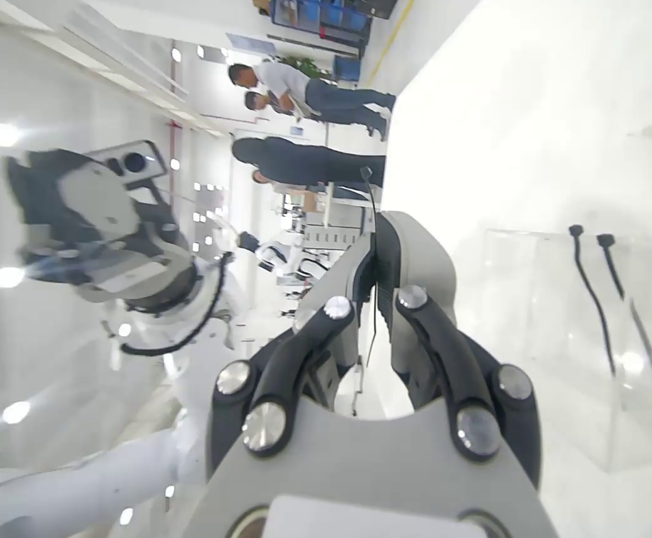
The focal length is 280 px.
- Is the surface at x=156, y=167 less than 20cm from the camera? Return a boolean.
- false
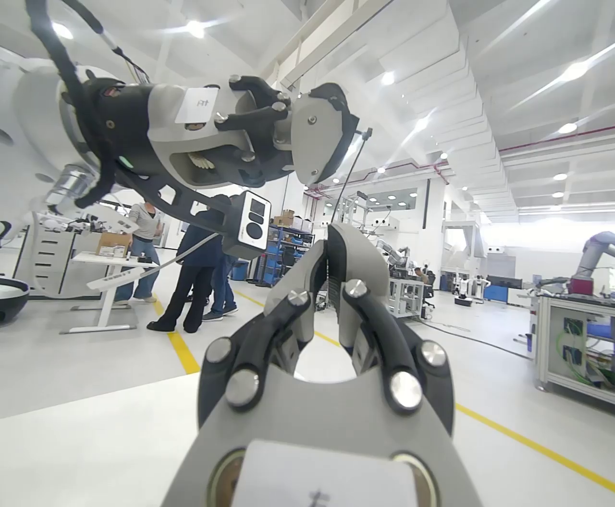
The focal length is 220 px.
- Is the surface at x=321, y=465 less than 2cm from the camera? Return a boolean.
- false
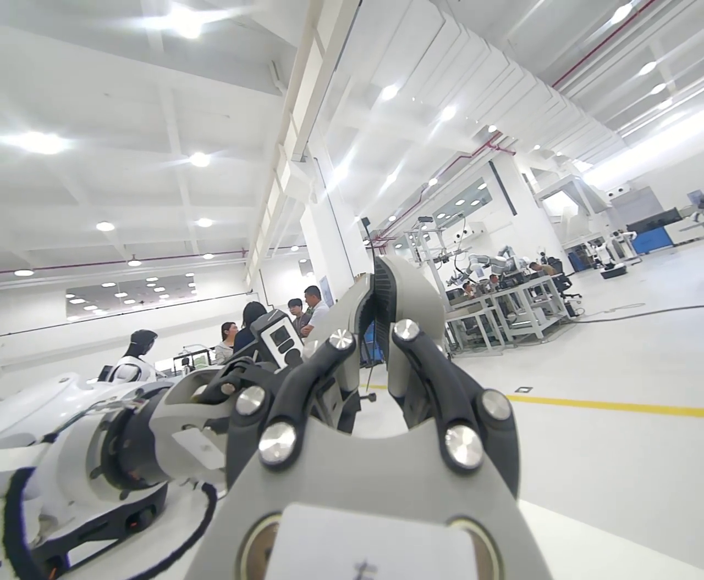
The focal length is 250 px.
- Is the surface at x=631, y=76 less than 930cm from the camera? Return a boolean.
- true
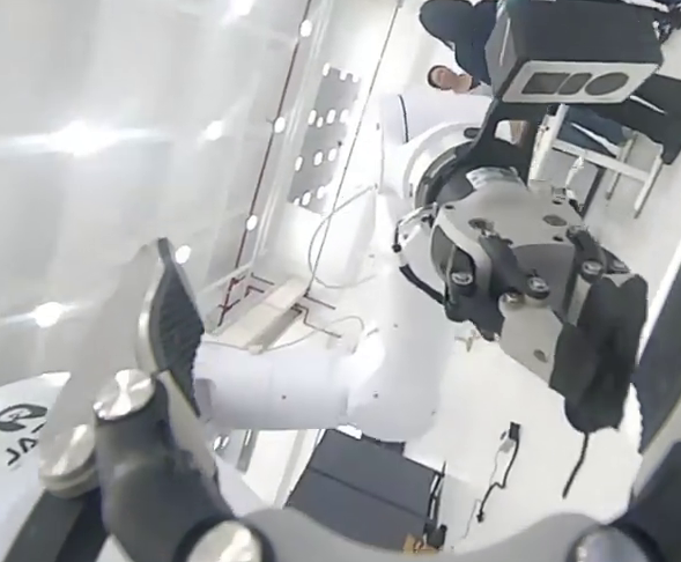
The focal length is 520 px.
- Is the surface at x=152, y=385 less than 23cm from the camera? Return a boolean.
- true
